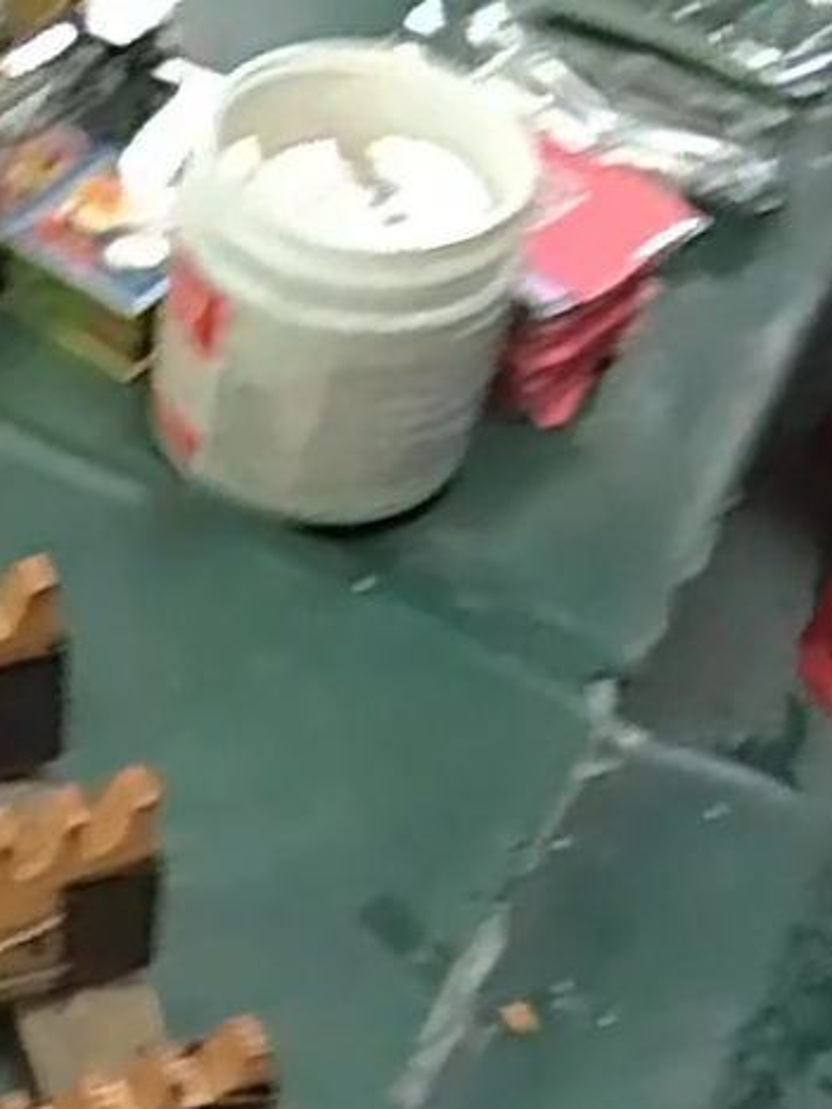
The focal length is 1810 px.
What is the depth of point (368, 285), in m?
0.471
